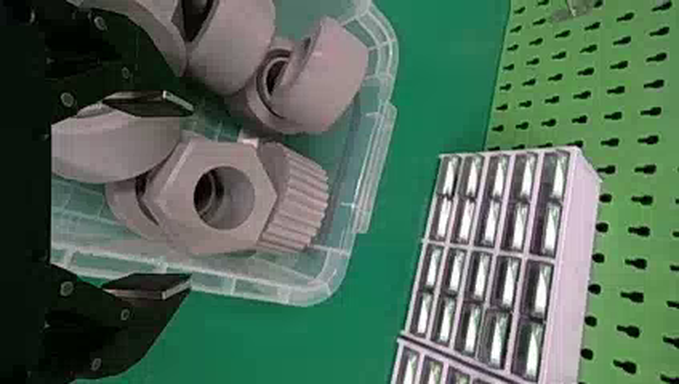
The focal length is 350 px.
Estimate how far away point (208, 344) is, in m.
0.373
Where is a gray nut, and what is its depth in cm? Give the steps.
Position in the image: (208, 229)
Endpoints: (156, 174), (267, 218)
Size in pixels = sqrt((267 - 156)^2 + (218 - 174)^2) = 119 px
True size ≈ 9.1 cm
Distance = focal length * true size / size in pixels = 350 * 9.1 / 119 = 26.8 cm
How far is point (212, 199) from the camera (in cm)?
31.5
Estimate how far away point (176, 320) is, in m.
0.351
